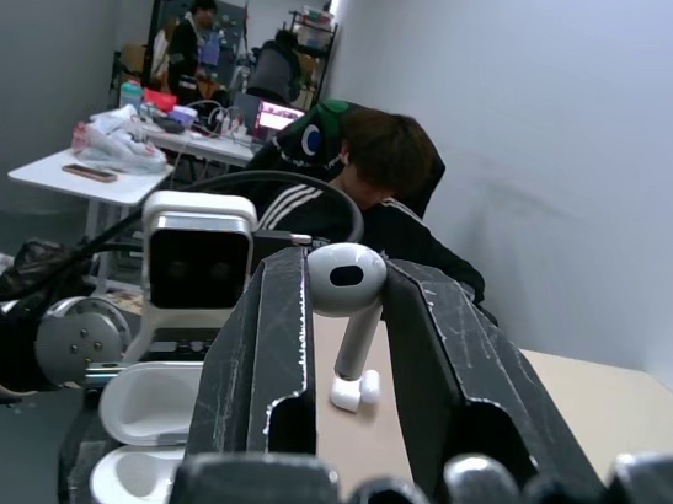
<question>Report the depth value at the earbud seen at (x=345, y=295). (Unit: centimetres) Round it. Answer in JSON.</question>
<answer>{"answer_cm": 10}</answer>
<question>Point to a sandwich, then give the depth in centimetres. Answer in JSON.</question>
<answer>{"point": null, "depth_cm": null}</answer>
